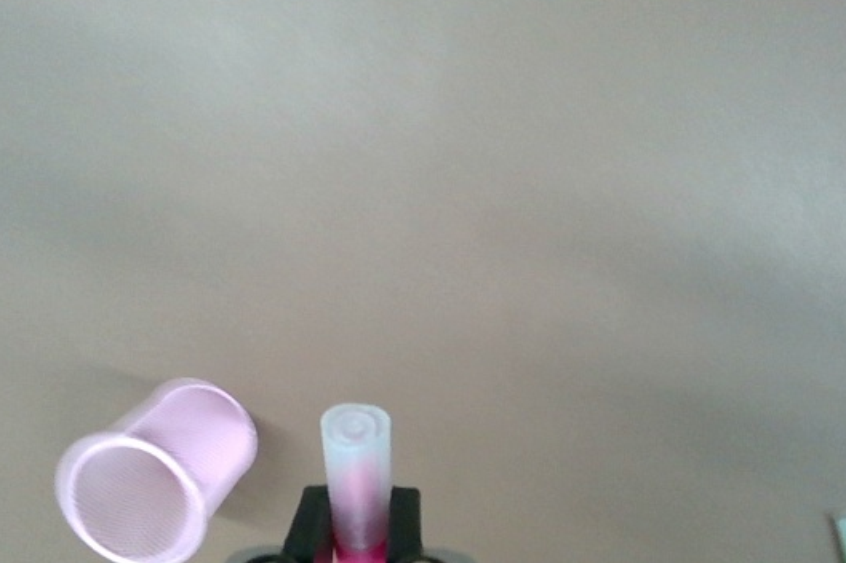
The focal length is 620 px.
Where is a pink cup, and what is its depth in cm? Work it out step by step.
Location: (143, 485)
Opposite edges: (99, 551), (206, 382)
Size in pixels = √((206 - 99)² + (551 - 382)²) = 200 px
True size ≈ 12.9 cm
Distance = focal length · true size / size in pixels = 620 · 12.9 / 200 = 40.0 cm
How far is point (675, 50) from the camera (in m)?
0.356
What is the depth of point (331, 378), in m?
0.442
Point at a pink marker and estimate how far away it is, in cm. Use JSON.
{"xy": [355, 429], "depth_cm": 13.8}
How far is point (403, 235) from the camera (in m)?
0.408
